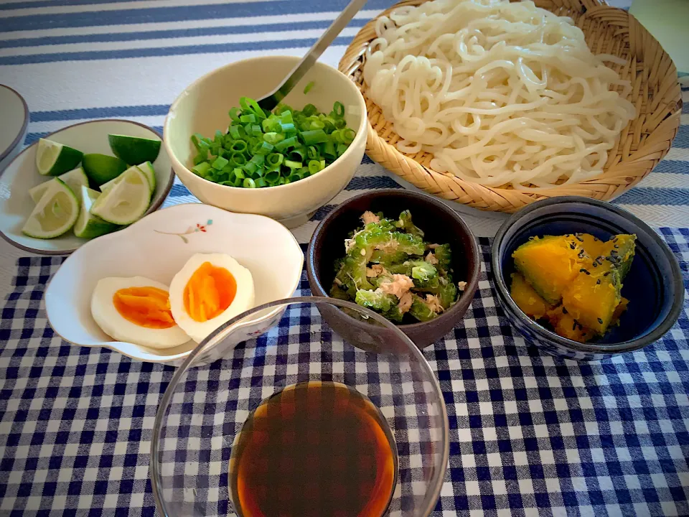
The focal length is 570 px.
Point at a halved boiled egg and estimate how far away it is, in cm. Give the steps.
Position in the image: (136, 311)
Edges: (93, 289), (188, 340)
Apparent size = sqrt((188 - 93)^2 + (340 - 289)^2) = 108 px
Actual size ≈ 6.1 cm
Depth = focal length * actual size / apparent size = 570 * 6.1 / 108 = 32.2 cm
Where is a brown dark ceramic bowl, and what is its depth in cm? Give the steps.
Position in the image: (434, 232)
Edges: (306, 266), (477, 253)
Apparent size = sqrt((477 - 306)^2 + (266 - 253)^2) = 171 px
Actual size ≈ 9.5 cm
Depth = focal length * actual size / apparent size = 570 * 9.5 / 171 = 31.7 cm
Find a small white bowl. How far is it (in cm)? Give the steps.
Position in the image: (163, 261)
Edges: (45, 298), (297, 244)
Apparent size = sqrt((297 - 45)^2 + (298 - 244)^2) = 258 px
Actual size ≈ 15.0 cm
Depth = focal length * actual size / apparent size = 570 * 15.0 / 258 = 33.1 cm
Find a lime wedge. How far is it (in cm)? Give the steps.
Position in the image: (124, 199)
Edges: (102, 219), (147, 179)
Apparent size = sqrt((147 - 102)^2 + (219 - 179)^2) = 60 px
Actual size ≈ 3.8 cm
Depth = focal length * actual size / apparent size = 570 * 3.8 / 60 = 36.1 cm
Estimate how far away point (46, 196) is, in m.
0.37
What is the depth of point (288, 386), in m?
0.27
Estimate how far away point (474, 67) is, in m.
0.41
